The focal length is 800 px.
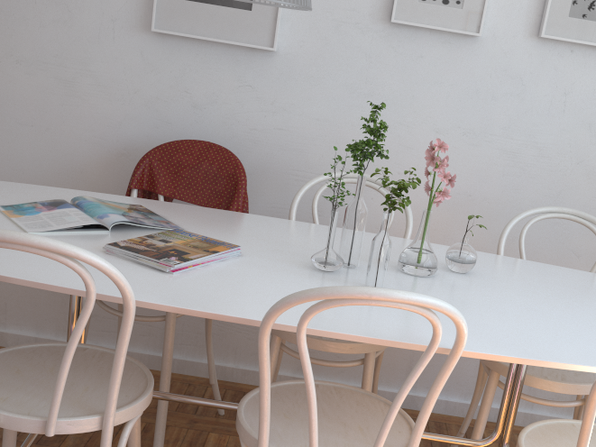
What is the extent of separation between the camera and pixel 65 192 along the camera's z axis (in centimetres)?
238

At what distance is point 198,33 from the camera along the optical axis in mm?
2795

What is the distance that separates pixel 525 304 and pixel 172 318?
106 centimetres

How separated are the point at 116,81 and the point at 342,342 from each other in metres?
1.32

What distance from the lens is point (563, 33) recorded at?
270 cm

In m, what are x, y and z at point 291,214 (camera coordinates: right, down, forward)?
(-0.02, -0.03, 2.55)

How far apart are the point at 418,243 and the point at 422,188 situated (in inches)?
35.0

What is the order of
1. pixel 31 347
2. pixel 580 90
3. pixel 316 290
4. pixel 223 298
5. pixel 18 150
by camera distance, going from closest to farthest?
pixel 316 290
pixel 223 298
pixel 31 347
pixel 580 90
pixel 18 150

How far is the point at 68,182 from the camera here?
299 cm

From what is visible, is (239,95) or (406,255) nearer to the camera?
(406,255)

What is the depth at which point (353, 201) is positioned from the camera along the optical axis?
1.98 m

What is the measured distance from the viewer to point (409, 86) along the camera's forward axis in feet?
9.25

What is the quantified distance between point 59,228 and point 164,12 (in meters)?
1.12

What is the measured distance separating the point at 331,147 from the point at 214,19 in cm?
59

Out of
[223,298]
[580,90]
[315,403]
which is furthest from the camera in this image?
[580,90]

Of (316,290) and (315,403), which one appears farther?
(315,403)

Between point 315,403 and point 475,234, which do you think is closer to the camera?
point 315,403

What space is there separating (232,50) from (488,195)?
1048mm

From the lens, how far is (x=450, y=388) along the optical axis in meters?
3.04

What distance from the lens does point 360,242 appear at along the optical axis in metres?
2.00

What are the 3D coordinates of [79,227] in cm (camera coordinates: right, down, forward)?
(-54, 1, 201)

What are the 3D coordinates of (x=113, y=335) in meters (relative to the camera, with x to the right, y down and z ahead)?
(-0.71, 0.43, 3.10)

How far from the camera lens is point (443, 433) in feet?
9.49
